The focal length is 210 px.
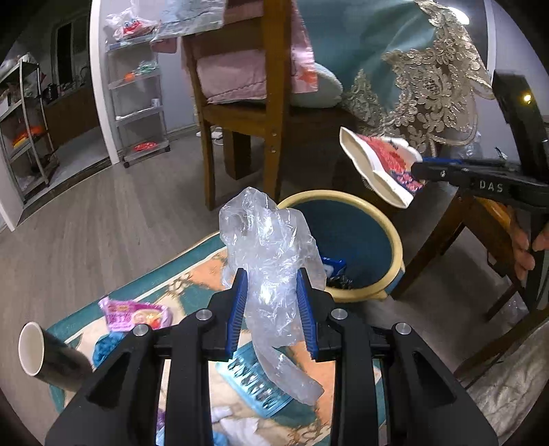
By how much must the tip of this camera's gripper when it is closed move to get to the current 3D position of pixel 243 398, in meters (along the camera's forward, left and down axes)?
(0.065, 0.036, 0.183)

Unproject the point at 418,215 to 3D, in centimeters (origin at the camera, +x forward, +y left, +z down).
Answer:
(84.5, -70.8, -4.4)

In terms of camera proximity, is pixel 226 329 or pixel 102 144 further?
pixel 102 144

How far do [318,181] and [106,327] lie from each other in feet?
3.244

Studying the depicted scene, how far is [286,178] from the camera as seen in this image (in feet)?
3.305

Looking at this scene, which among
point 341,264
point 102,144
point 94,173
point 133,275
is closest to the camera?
point 341,264

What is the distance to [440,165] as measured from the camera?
5.59 inches

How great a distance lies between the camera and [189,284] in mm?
317

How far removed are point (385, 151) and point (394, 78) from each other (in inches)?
9.72

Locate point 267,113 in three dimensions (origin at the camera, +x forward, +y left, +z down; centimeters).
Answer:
(39.2, 1.0, -22.9)

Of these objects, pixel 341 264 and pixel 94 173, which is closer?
pixel 341 264

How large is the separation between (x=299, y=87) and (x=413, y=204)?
2.945 ft

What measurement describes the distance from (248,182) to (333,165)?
50.6 cm

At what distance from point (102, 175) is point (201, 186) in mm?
844

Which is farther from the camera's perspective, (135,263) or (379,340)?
(135,263)

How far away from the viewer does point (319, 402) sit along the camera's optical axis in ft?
0.629

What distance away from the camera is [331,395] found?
198 millimetres

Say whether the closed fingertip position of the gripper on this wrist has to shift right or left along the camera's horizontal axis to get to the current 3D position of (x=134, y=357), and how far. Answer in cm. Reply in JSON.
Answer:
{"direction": "left", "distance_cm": 4.6}

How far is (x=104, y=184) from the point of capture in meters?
0.974

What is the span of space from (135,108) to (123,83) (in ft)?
0.834

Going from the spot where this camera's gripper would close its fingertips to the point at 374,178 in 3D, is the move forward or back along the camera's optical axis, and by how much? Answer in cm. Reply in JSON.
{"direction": "forward", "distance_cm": 3.9}

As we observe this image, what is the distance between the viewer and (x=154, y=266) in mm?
609

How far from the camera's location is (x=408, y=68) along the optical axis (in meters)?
0.236

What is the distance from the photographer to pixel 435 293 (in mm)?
543

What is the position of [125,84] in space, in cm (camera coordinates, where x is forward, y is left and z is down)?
(81.3, 87.2, -83.5)

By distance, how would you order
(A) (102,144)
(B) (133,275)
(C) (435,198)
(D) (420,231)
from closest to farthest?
(B) (133,275), (D) (420,231), (C) (435,198), (A) (102,144)

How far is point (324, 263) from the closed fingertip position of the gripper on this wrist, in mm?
425
